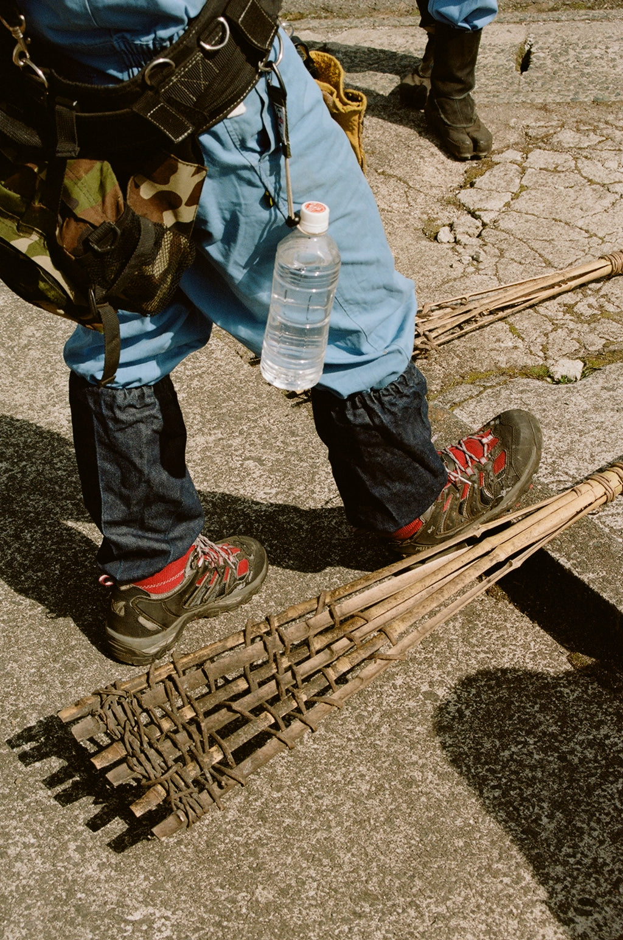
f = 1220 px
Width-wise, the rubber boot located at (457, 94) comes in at 10 cm.
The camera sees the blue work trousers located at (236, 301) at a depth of 141 cm.
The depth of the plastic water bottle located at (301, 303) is 141 cm.
